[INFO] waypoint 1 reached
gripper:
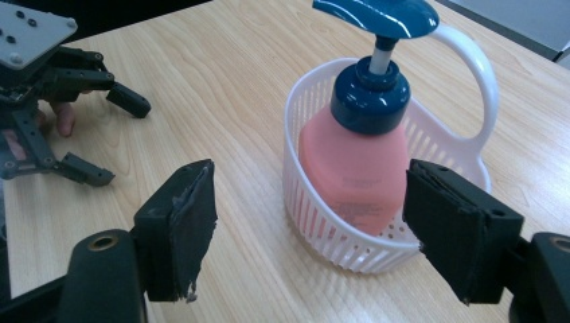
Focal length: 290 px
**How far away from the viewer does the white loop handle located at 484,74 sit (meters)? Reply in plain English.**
The white loop handle located at 484,74 sits 0.142 metres from the camera.

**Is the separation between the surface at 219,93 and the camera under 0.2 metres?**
No.

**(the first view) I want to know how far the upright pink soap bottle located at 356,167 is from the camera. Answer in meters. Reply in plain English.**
Seen from the camera, the upright pink soap bottle located at 356,167 lies at a depth of 0.156 metres.

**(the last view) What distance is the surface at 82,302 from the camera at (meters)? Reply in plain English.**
From the lens, the surface at 82,302 is about 0.050 metres away.

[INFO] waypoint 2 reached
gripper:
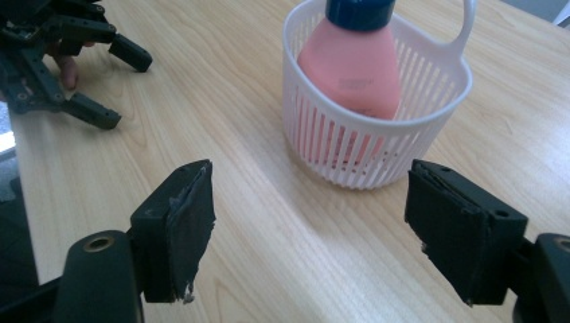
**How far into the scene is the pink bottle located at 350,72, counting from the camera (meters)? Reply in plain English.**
The camera depth at the pink bottle located at 350,72 is 0.171 metres.

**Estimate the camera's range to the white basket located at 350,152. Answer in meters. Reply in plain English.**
The distance between the lens and the white basket located at 350,152 is 0.188 metres.

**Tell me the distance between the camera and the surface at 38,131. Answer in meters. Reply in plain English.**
The camera's distance to the surface at 38,131 comes out to 0.275 metres.

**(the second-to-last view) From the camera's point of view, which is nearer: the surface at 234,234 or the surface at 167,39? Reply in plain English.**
Of the surface at 234,234 and the surface at 167,39, the camera is closer to the surface at 234,234.

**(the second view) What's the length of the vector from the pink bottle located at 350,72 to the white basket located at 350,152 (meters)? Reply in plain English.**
The pink bottle located at 350,72 and the white basket located at 350,152 are 0.050 metres apart.

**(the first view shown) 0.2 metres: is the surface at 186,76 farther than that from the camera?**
Yes.

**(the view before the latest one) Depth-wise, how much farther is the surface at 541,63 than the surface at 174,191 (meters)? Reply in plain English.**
Taking the surface at 174,191 as the reference, the surface at 541,63 is farther away by 0.285 metres.

